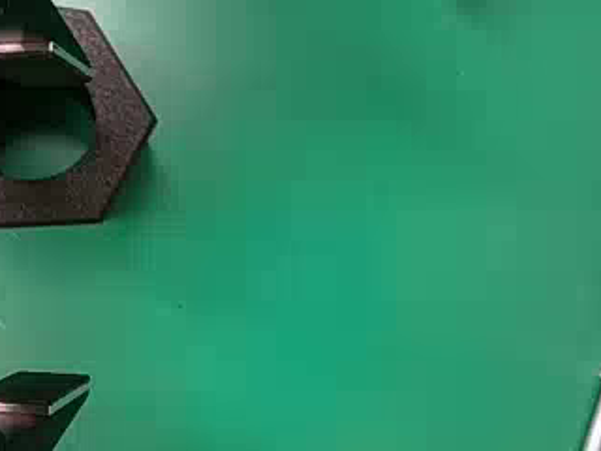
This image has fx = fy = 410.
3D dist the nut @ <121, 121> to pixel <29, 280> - 4.1 inches
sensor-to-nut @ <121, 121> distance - 6.4 inches
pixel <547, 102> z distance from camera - 13.9 inches
